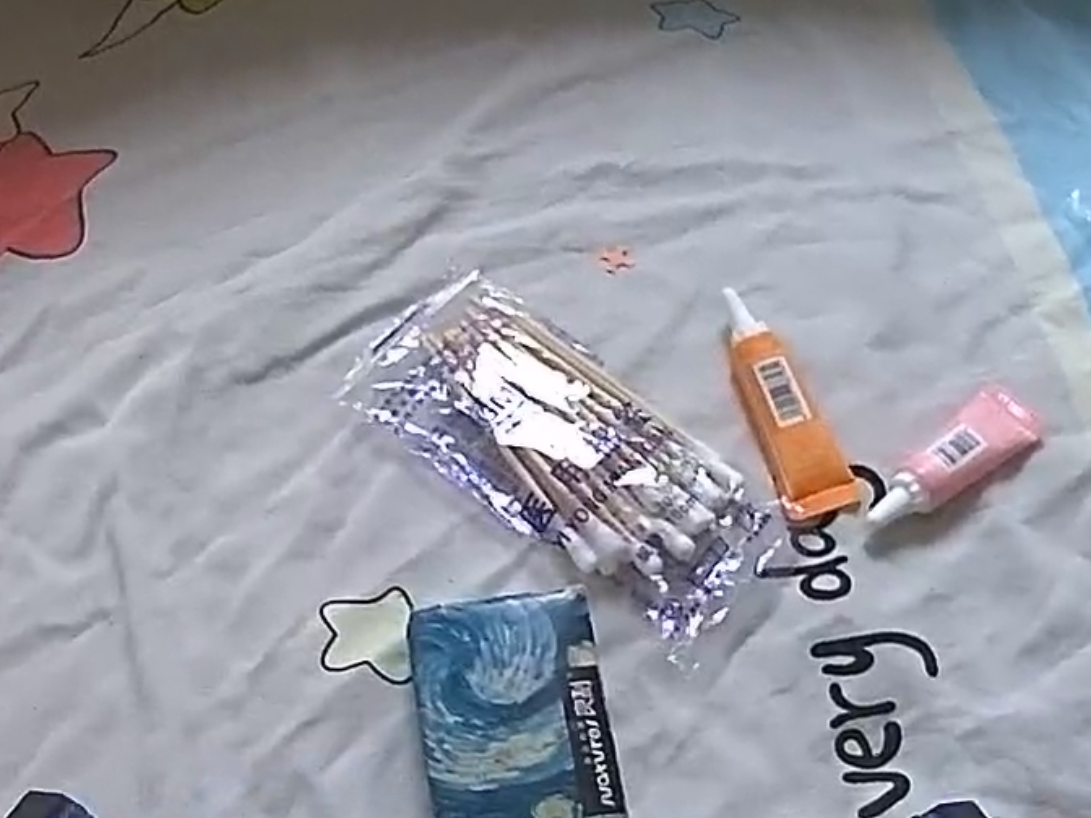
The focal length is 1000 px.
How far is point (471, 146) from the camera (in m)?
0.34
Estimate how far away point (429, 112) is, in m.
0.35
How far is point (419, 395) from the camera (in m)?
0.30
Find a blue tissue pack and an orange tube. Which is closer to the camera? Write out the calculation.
Blue tissue pack: at (523, 726), depth ≈ 23.3 cm
Orange tube: at (786, 422), depth ≈ 28.1 cm
Depths: 23.3 < 28.1
Answer: blue tissue pack
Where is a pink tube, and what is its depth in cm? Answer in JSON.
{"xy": [965, 455], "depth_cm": 27.6}
